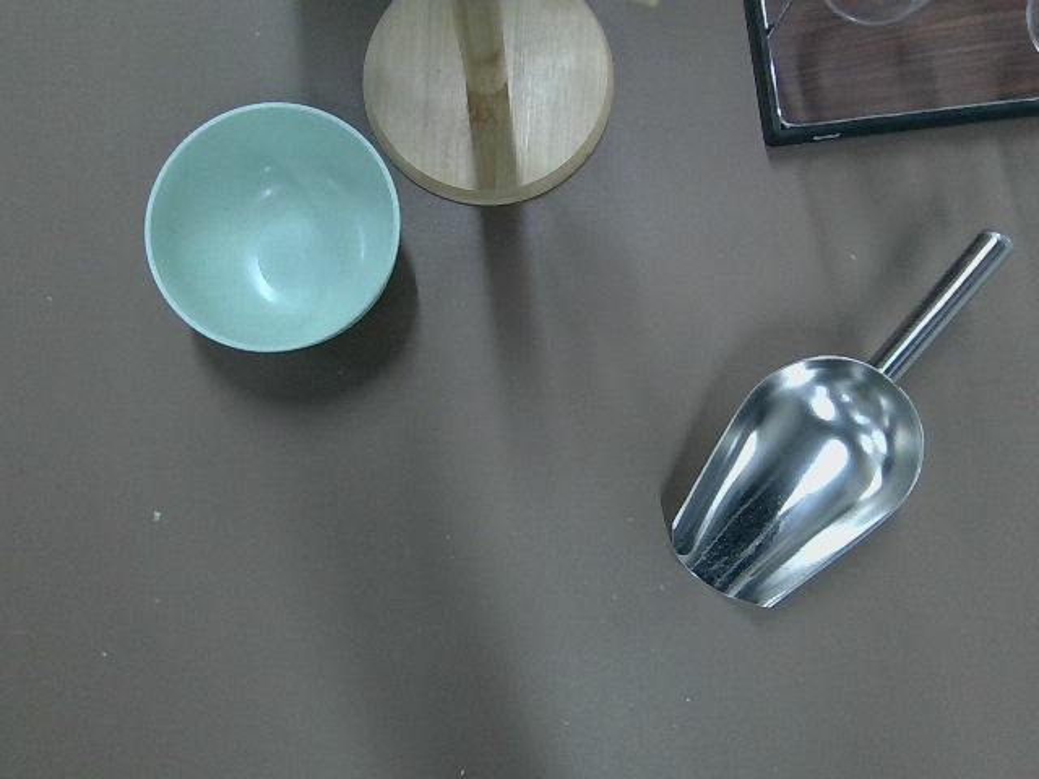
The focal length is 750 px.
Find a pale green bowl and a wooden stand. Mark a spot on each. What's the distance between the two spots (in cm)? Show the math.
Pale green bowl: at (271, 219), depth ≈ 44.0 cm
Wooden stand: at (489, 93), depth ≈ 44.0 cm
Gap in the image plane ≈ 14.7 cm
Depth gap = 44.0 - 44.0 = 0.0 cm
Total distance = √(gap in the image plane² + depth gap²) = √(14.7² + 0.0²) = 14.7 cm
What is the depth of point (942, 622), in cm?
42.6
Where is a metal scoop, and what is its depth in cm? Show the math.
Location: (817, 458)
Edge pixels: (811, 358), (913, 486)
Size in the image = √((913 - 811)² + (486 - 358)²) = 164 px
Real size ≈ 8.6 cm
Depth = focal length × real size / size in the image = 750 × 8.6 / 164 = 39.3 cm
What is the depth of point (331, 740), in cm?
42.7
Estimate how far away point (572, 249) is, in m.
0.448
